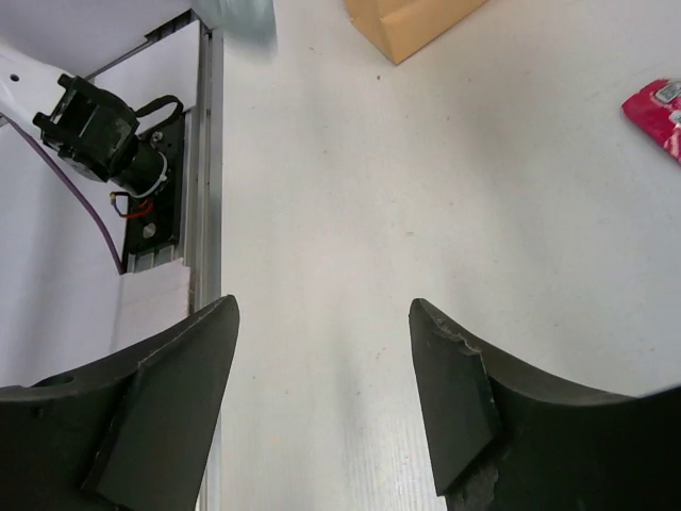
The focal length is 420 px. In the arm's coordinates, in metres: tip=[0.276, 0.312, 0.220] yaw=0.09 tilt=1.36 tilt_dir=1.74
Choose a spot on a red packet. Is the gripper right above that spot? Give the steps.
Red packet: at (653, 109)
Going straight down, the gripper lands at: (425, 392)
Gap right in the picture: about 0.198 m
Gap up in the picture: about 0.194 m
Picture right, in the arm's axes = (cos(yaw), sin(yaw)) = (cos(0.09), sin(0.09)) = (0.996, 0.090)
Picture up, in the arm's axes = (-sin(yaw), cos(yaw)) = (-0.090, 0.996)
Move = gap right * picture right + gap up * picture up = 0.198 * (0.996, 0.090) + 0.194 * (-0.090, 0.996) = (0.180, 0.211) m
Goal = tip + move = (0.276, 0.312) + (0.180, 0.211) = (0.456, 0.523) m
Distance to move = sqrt(0.180^2 + 0.211^2) = 0.277 m
Lined up (within 0.02 m)? 0.277 >= 0.02, so no
